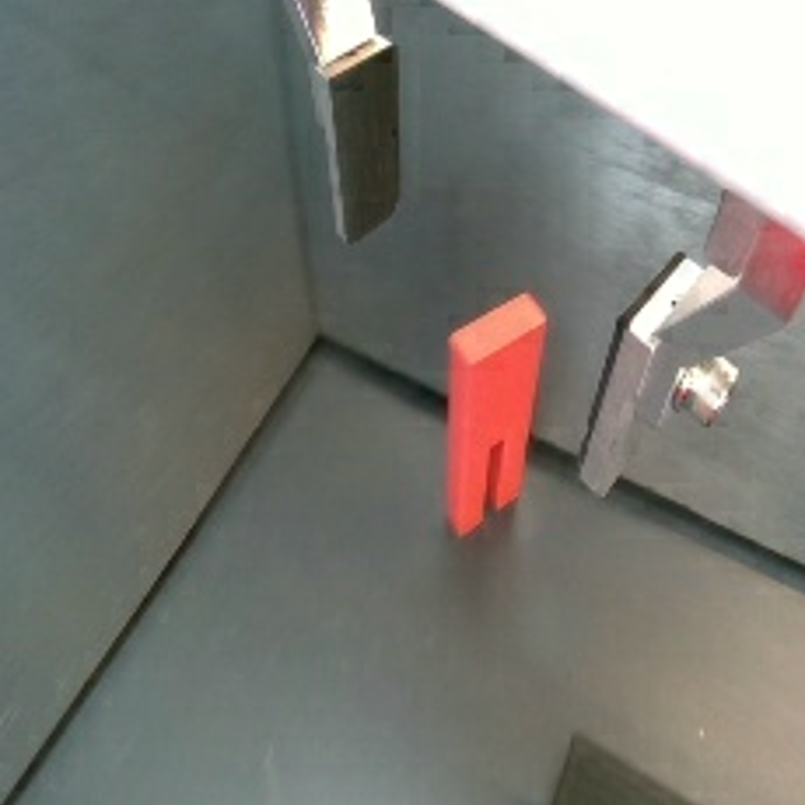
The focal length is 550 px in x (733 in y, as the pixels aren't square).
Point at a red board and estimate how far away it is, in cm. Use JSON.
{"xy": [495, 358], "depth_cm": 22.4}
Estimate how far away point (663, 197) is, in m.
0.288
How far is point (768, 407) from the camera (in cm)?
27.7
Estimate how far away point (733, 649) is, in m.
0.266
